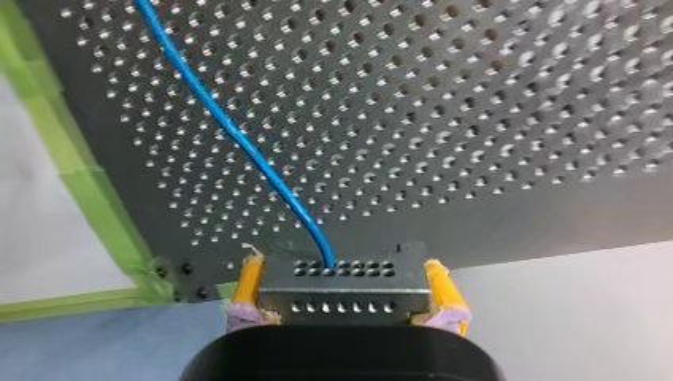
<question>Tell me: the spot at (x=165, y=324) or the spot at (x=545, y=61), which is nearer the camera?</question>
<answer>The spot at (x=545, y=61)</answer>
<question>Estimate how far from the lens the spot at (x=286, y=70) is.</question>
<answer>330 mm</answer>
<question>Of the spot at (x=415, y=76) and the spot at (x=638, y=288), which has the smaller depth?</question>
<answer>The spot at (x=415, y=76)</answer>
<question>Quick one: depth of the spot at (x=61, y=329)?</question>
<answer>605 mm</answer>
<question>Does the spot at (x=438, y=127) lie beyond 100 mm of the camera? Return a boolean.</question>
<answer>True</answer>
